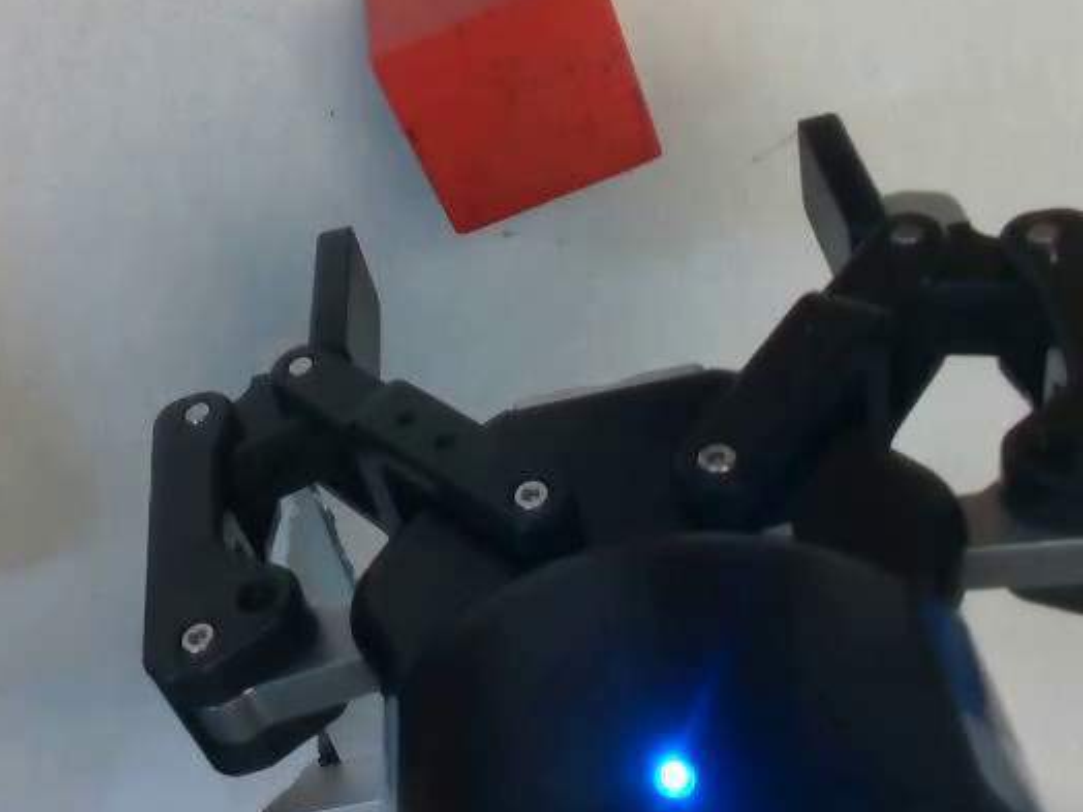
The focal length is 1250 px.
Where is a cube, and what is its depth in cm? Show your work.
Pixel: (501, 65)
Opposite edges: (392, 105), (614, 16)
Apparent span = sqrt((614 - 392)^2 + (105 - 16)^2) = 239 px
True span ≈ 4.8 cm
Depth = focal length * true span / apparent span = 1250 * 4.8 / 239 = 25.1 cm
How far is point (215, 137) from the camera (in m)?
0.320
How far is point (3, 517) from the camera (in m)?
0.400
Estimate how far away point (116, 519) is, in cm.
40.4
